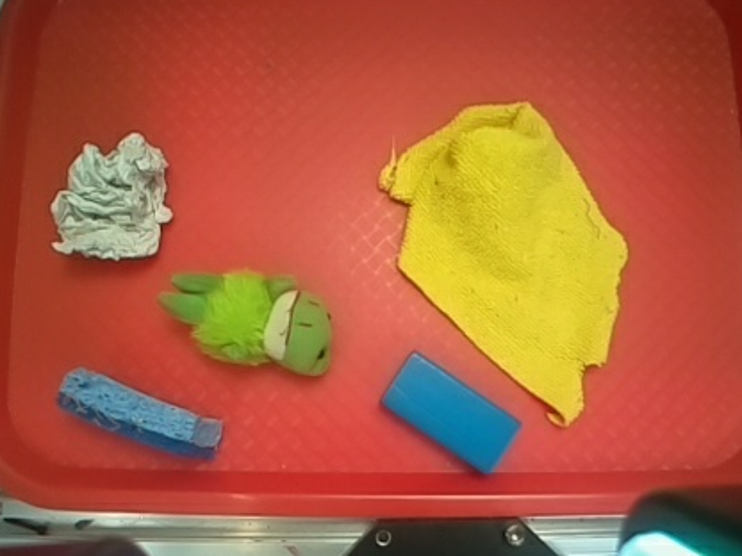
How far back from the lens is the white paper seen at (111, 202) (centimeters)? Digits only.
27.8

Quick check: width of the white paper seen at (111, 202) (centimeters)? Digits only.
5.1

